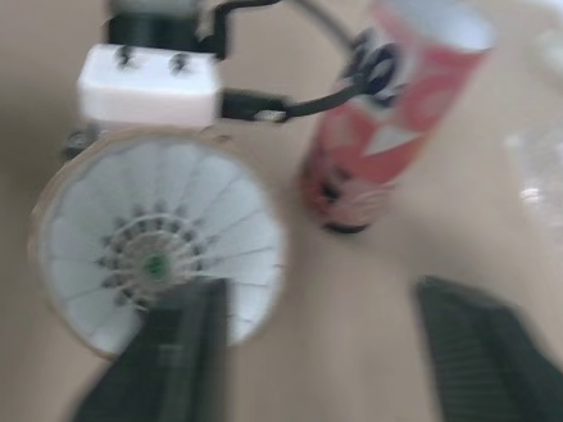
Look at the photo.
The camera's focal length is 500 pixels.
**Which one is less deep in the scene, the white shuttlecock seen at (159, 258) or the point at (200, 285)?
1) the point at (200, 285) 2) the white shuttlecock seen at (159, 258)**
1

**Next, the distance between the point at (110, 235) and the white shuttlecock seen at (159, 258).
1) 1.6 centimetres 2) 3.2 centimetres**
1

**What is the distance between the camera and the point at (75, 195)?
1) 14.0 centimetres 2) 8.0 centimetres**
1

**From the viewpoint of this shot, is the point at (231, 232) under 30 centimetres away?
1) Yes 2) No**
1

